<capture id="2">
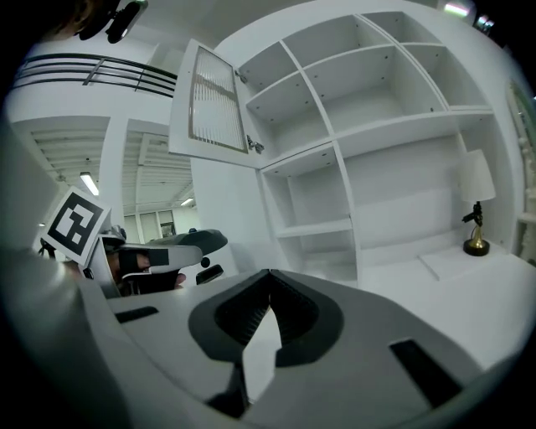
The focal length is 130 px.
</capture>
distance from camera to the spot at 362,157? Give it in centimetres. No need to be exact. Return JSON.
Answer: {"answer_cm": 48}
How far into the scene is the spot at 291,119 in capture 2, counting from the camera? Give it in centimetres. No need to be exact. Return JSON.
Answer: {"answer_cm": 61}
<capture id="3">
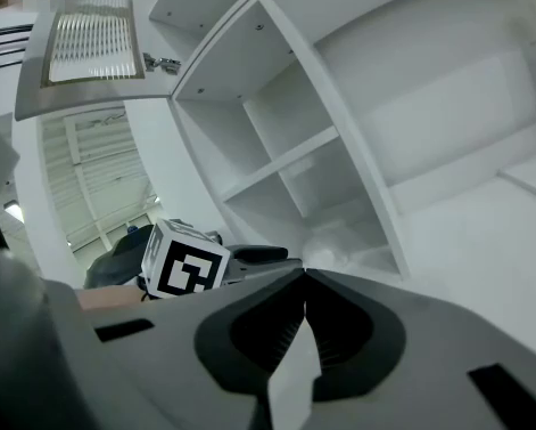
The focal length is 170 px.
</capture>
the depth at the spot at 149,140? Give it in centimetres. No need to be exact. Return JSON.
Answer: {"answer_cm": 108}
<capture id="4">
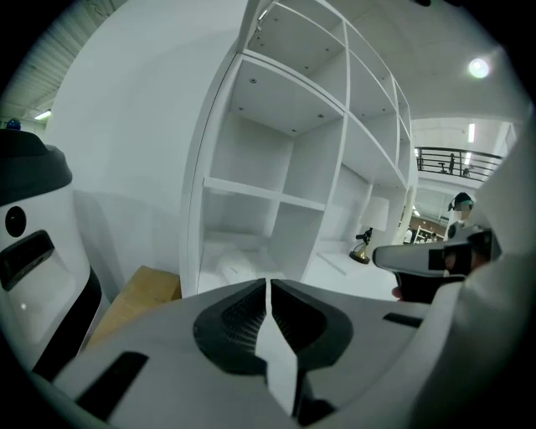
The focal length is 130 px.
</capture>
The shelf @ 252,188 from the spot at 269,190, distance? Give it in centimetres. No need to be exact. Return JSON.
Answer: {"answer_cm": 3}
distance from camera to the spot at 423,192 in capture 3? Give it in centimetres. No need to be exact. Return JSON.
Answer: {"answer_cm": 32}
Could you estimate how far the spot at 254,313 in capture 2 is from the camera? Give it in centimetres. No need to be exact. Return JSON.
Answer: {"answer_cm": 8}
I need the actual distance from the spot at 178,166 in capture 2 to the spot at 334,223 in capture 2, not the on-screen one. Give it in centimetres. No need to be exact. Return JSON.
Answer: {"answer_cm": 351}
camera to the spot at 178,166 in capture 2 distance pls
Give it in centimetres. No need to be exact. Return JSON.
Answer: {"answer_cm": 264}
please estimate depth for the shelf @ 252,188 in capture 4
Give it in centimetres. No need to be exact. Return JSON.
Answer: {"answer_cm": 21}
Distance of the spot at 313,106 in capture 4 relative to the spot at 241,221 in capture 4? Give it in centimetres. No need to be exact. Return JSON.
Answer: {"answer_cm": 44}
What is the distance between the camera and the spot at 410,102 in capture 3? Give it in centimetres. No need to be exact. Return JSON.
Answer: {"answer_cm": 27}
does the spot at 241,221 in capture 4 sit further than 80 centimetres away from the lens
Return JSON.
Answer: {"answer": false}
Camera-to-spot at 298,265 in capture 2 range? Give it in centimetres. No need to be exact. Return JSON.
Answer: {"answer_cm": 58}
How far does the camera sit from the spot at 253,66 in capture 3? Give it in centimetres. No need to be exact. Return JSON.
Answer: {"answer_cm": 31}
